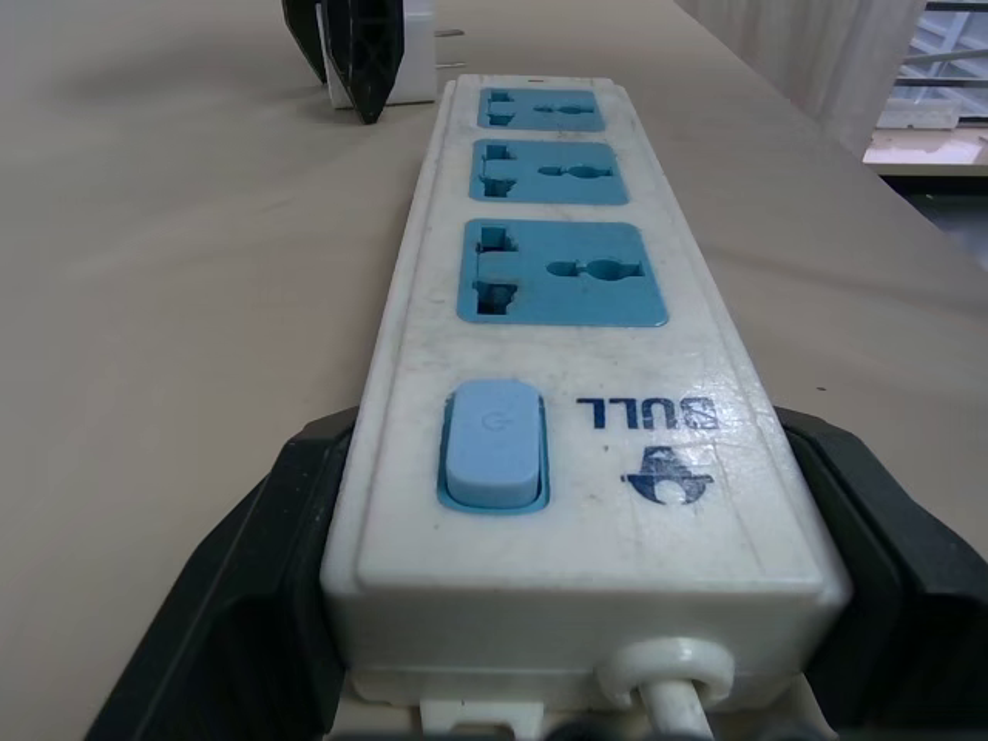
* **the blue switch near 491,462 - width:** 1.2 cm
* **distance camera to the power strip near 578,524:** 6.7 cm
